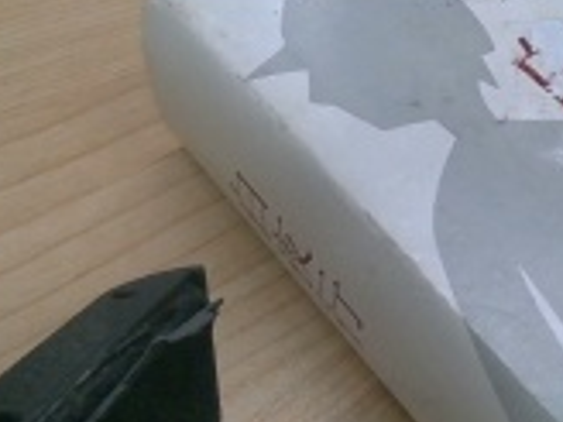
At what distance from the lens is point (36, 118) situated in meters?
0.18

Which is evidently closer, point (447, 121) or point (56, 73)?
point (447, 121)

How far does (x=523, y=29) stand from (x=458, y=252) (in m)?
0.05

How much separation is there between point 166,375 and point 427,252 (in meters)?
0.04

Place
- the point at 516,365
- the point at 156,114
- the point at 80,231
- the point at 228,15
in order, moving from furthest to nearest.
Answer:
the point at 156,114, the point at 80,231, the point at 228,15, the point at 516,365

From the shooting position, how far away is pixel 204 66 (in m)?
0.14

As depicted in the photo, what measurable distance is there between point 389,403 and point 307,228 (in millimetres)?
37

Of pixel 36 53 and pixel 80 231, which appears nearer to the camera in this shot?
pixel 80 231

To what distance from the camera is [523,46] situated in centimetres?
13.1

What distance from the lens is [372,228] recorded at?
0.11m

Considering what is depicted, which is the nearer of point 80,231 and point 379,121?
point 379,121

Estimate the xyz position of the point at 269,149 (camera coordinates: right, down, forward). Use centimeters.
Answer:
(-0.1, -1.0, 12.6)

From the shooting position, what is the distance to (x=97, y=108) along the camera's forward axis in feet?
0.60

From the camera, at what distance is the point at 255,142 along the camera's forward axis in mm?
129

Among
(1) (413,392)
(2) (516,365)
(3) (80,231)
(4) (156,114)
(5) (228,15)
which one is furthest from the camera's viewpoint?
(4) (156,114)

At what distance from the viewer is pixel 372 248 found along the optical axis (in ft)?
0.36

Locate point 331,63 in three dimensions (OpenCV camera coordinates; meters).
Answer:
(0.009, -0.025, 0.130)

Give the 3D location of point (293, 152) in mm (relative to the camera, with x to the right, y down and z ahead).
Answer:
(2, -9, 122)

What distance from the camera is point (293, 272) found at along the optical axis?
0.14m

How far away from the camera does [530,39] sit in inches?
5.20

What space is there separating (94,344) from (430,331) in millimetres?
47

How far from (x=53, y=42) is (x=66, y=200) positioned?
0.162ft

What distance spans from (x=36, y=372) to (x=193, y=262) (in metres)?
0.08
